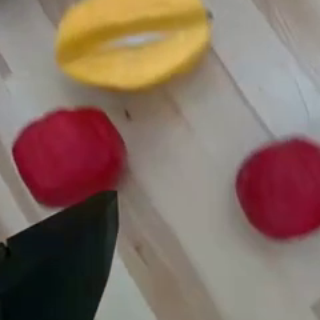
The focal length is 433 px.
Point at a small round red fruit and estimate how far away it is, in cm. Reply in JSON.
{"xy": [292, 188], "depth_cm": 23.7}
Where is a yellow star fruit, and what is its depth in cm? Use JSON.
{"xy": [135, 31], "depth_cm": 26.9}
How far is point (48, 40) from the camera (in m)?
0.323
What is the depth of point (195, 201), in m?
0.297
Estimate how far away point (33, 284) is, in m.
0.067
